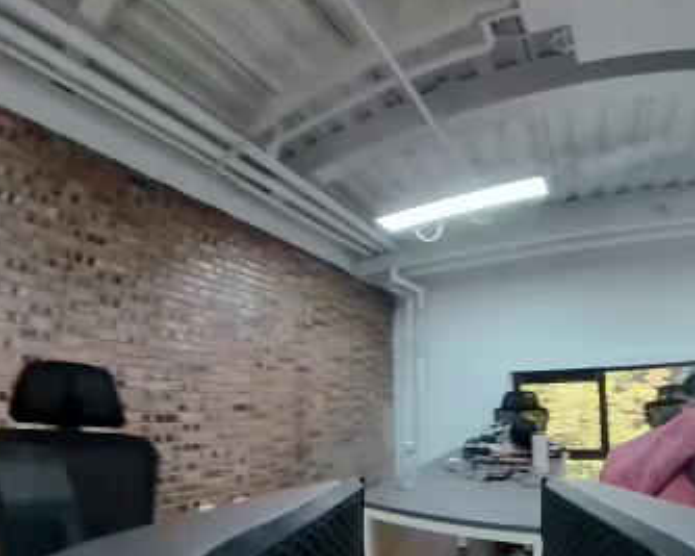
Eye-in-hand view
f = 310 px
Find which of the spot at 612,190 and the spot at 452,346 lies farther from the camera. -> The spot at 452,346.
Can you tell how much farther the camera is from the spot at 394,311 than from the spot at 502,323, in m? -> ~0.78 meters.
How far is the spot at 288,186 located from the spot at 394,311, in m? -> ~1.68 meters.
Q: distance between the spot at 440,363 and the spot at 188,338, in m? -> ~2.12 meters.
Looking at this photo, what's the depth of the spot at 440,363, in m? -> ~2.85 meters.
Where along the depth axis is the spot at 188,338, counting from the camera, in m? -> ~1.93 meters.
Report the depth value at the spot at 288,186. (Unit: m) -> ~2.31 meters.
